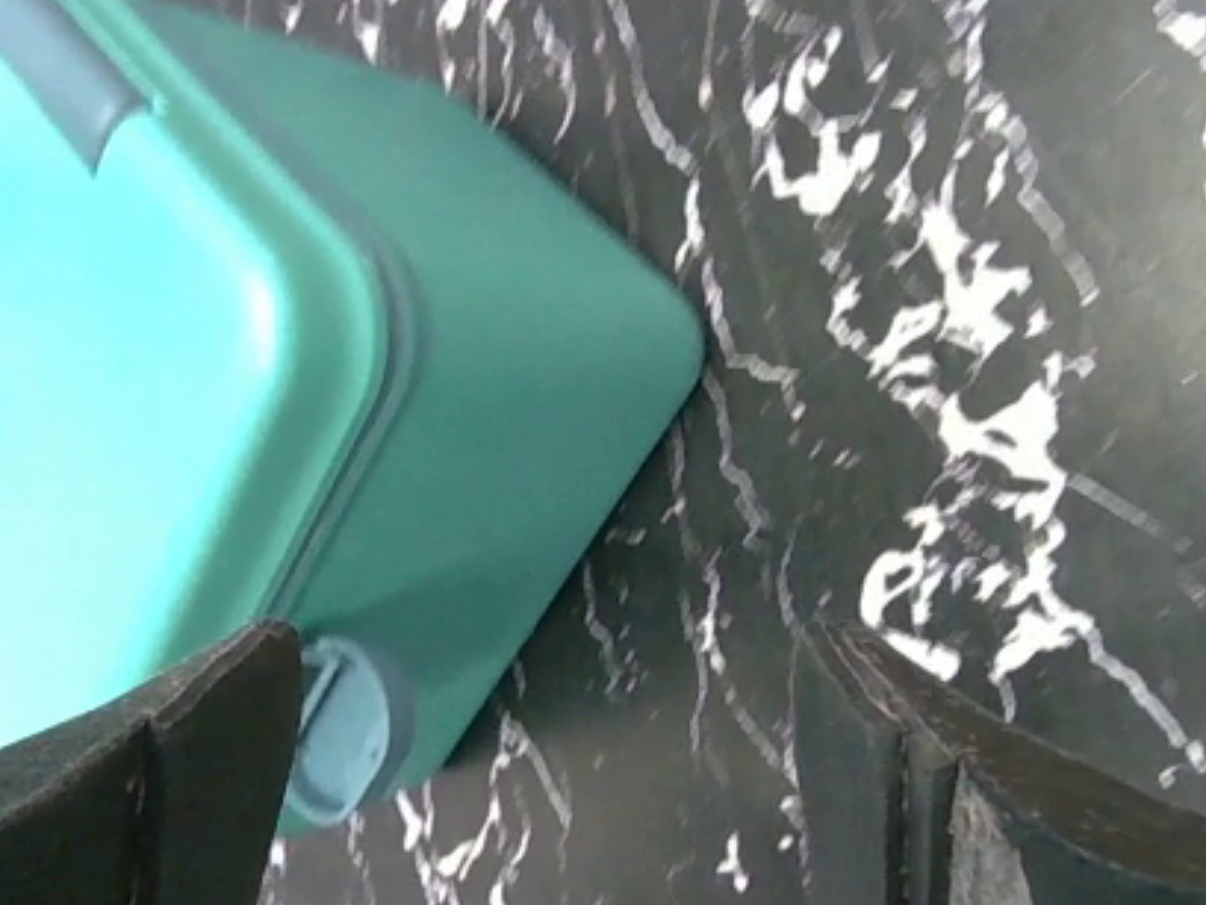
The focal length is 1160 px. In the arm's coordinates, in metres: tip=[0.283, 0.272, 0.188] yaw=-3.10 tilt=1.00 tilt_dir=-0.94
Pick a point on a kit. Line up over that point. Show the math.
Kit: pixel (222, 381)
Where the gripper would land: (1018, 522)
Offset right in the picture ~ -0.097 m
Offset up in the picture ~ 0.033 m
Picture right, in the arm's axes = (cos(yaw), sin(yaw)) = (cos(-3.10), sin(-3.10)) = (-0.999, -0.042)
Picture up, in the arm's axes = (-sin(yaw), cos(yaw)) = (0.042, -0.999)
Move = offset right * picture right + offset up * picture up = -0.097 * (-0.999, -0.042) + 0.033 * (0.042, -0.999) = (0.098, -0.029) m
New position = tip + move = (0.283, 0.272) + (0.098, -0.029) = (0.381, 0.243) m
Length of the move = sqrt(0.098**2 + (-0.029)**2) = 0.102 m
Already lined up (within 0.02 m)? 0.102 >= 0.02, so no
